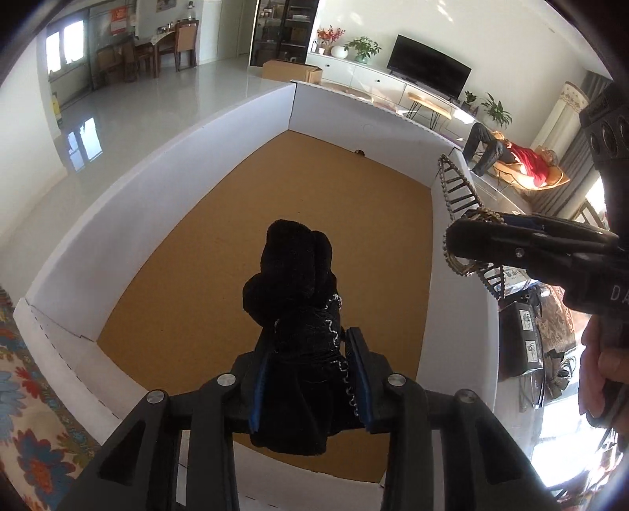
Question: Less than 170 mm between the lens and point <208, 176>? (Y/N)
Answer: N

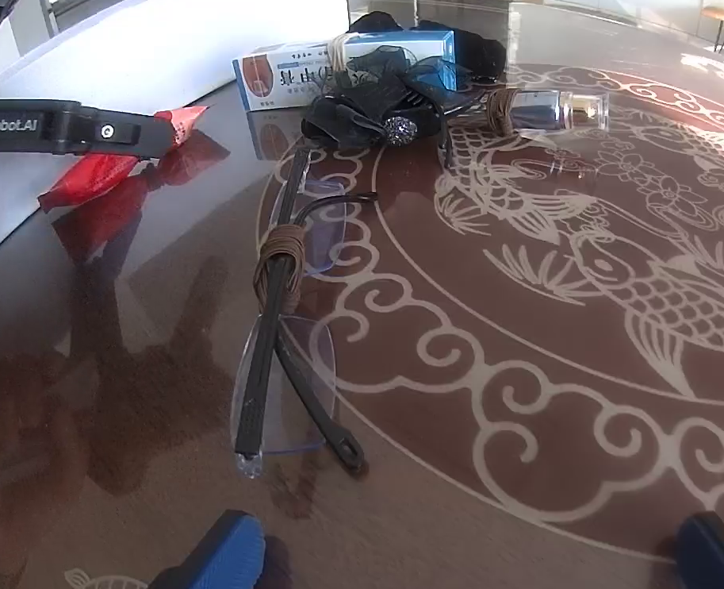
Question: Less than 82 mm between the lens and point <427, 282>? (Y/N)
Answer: N

